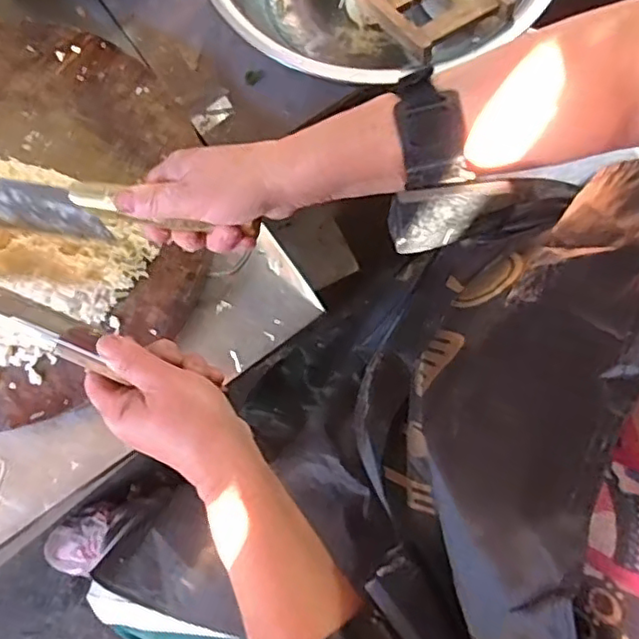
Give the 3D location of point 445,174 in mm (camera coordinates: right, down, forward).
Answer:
(72, -88, 367)

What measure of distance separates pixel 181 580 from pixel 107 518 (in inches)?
17.75

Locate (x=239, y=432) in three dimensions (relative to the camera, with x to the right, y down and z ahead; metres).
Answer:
(-0.050, 0.065, 0.379)

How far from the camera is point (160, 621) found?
1.827 ft

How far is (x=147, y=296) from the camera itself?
526 mm

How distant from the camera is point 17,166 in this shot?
0.527 metres

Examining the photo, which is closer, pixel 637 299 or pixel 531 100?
pixel 637 299

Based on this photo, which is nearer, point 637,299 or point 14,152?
point 637,299

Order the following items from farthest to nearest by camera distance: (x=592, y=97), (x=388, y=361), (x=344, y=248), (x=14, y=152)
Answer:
1. (x=344, y=248)
2. (x=14, y=152)
3. (x=388, y=361)
4. (x=592, y=97)

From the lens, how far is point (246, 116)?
2.010 feet

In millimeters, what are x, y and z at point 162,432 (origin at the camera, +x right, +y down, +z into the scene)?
(-93, 63, 363)

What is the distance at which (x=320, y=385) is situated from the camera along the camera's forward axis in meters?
0.661

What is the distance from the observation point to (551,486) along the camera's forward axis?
0.218 meters

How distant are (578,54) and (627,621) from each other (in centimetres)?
26.4

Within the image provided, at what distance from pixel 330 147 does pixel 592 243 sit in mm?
164

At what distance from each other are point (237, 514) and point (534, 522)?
18.3 cm

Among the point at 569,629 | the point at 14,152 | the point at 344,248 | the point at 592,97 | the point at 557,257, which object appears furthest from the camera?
the point at 344,248

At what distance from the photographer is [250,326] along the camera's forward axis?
23.07 inches

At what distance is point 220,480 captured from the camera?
36.1 cm

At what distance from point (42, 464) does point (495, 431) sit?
44.9 cm

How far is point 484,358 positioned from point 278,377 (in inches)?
15.95

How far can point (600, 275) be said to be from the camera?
0.238 m

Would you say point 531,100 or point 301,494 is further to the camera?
point 301,494
